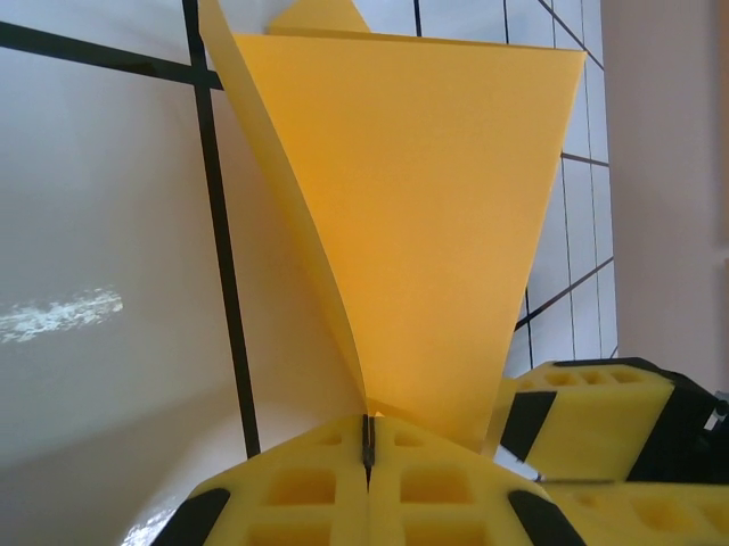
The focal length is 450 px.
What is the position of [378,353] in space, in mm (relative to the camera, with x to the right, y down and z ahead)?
(4, 17, 101)

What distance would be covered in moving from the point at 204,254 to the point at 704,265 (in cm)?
58.6

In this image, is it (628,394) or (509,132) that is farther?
(628,394)

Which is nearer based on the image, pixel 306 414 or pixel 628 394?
pixel 306 414

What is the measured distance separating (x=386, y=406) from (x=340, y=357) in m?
0.029

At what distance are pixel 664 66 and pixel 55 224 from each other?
24.28 inches

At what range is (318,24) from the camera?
0.126 metres

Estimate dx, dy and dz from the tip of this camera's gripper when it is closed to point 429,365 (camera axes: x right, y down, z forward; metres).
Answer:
(0.014, -0.013, 0.011)

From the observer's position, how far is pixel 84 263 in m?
0.079

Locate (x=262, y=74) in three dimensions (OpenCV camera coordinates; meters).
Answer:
(-0.018, -0.036, 0.081)

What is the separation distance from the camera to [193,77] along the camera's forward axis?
0.314ft

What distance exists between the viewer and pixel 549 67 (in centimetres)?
8.4

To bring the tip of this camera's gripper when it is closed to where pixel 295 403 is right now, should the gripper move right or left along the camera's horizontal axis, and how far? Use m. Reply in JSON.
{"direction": "left", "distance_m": 0.019}

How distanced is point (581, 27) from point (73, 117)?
441mm

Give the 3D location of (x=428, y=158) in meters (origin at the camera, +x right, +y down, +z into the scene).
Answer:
(0.013, -0.023, 0.088)

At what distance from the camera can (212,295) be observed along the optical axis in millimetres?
99

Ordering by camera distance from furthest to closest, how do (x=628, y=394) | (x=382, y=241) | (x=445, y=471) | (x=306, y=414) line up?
1. (x=628, y=394)
2. (x=306, y=414)
3. (x=382, y=241)
4. (x=445, y=471)

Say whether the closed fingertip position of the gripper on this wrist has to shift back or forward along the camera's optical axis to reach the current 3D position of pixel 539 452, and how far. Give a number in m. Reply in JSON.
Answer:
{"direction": "forward", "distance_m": 0.063}

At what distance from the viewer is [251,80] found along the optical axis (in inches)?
3.23

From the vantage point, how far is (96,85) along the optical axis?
0.264ft

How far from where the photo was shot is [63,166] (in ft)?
0.250

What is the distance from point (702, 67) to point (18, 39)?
2.025 ft

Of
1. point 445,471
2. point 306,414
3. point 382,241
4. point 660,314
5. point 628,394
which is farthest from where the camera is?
point 660,314

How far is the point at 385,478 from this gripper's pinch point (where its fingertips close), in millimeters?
28

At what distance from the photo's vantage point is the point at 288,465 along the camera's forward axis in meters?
0.071

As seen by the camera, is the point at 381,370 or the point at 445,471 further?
the point at 381,370

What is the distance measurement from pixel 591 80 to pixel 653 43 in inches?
6.00
